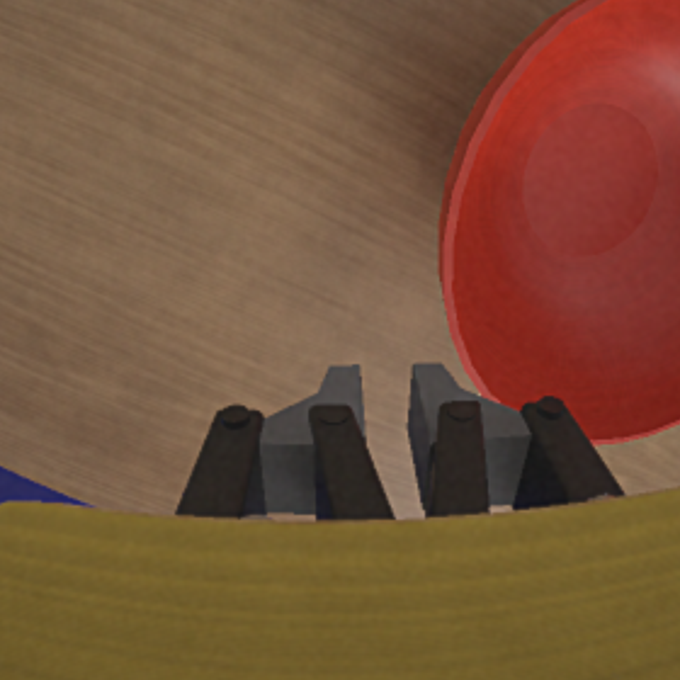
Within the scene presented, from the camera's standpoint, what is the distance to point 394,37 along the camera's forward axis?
0.190 metres

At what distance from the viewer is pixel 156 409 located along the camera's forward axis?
0.915ft

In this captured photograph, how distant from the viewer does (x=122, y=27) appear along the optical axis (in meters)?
0.178

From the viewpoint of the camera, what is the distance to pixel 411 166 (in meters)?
0.219

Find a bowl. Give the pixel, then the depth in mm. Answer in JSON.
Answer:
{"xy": [637, 205], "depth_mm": 231}

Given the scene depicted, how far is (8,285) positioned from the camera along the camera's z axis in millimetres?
234

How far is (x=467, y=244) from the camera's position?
210 mm

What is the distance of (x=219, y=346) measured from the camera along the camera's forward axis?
260 mm

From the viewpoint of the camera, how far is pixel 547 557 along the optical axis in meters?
0.039
